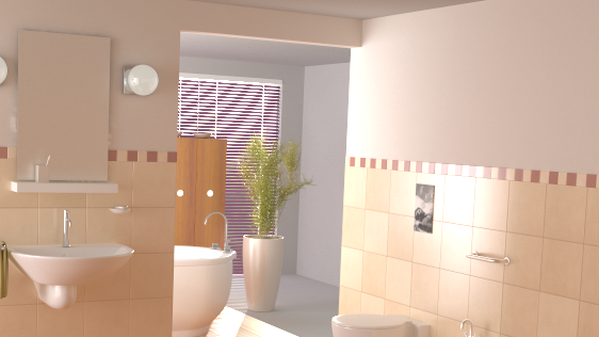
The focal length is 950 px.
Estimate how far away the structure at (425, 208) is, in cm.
549.2
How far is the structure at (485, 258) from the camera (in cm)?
496.9
